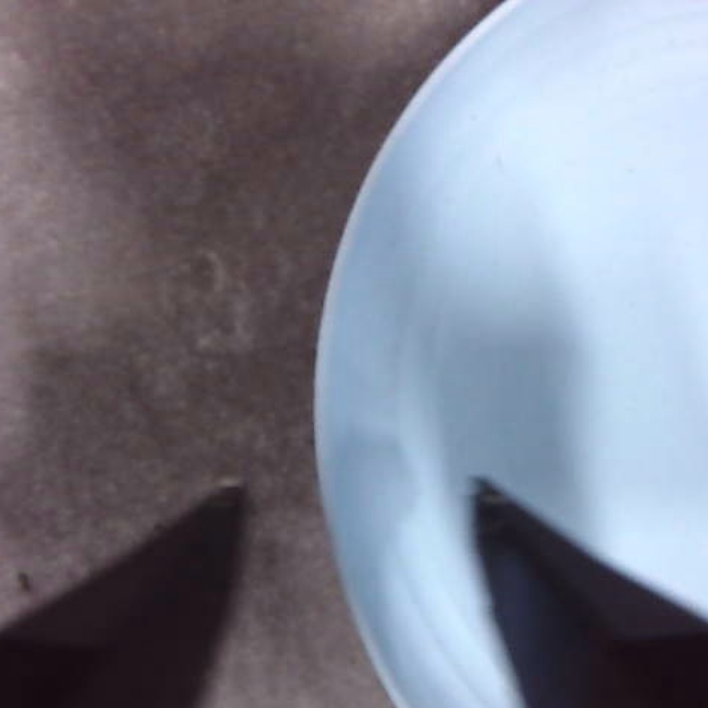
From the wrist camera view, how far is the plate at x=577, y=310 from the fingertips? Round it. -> Estimated at 0.07 m.
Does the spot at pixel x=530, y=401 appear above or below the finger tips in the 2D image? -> The spot at pixel x=530, y=401 appears above the finger tips in the 2D image.
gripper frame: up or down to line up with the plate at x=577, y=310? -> Move up.
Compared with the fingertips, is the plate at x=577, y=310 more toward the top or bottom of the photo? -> The plate at x=577, y=310 is nearer the top of the photo than the fingertips.
